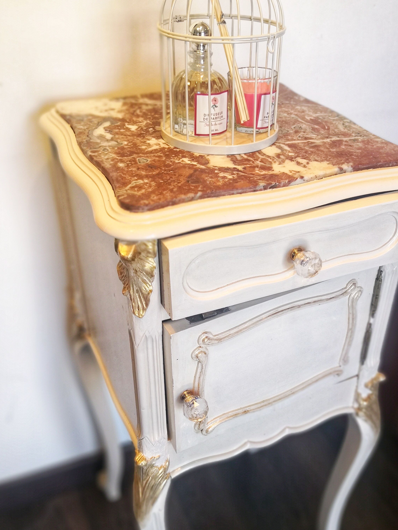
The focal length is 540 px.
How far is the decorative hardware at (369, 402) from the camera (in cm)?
82.8
